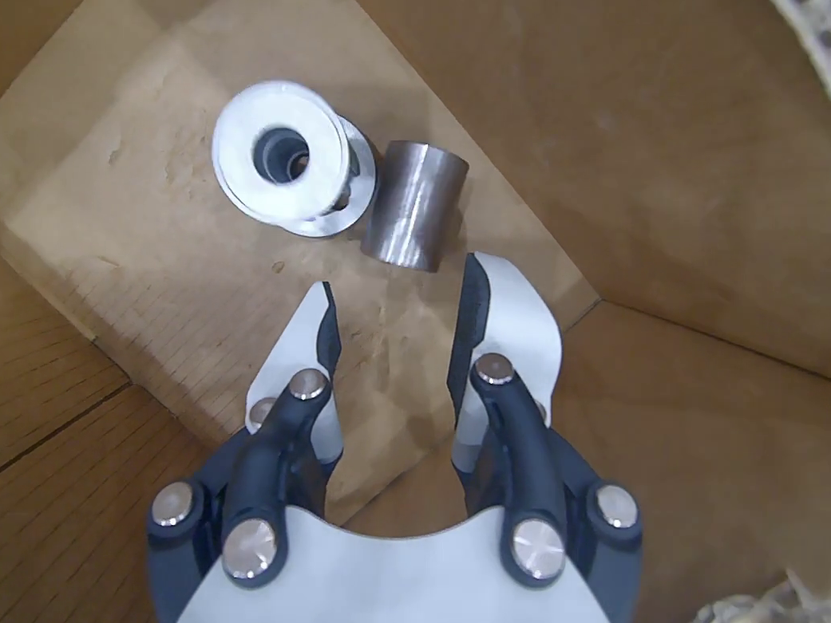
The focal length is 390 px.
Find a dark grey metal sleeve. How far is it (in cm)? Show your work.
Pixel: (413, 207)
Edges: (399, 266), (430, 145)
Span in the image = √((430 - 399)² + (266 - 145)²) = 125 px
Physical span ≈ 5.2 cm
Depth = focal length · physical span / span in the image = 390 · 5.2 / 125 = 16.2 cm
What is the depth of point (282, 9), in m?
0.184
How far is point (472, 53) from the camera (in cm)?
13.5
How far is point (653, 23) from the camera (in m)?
0.072
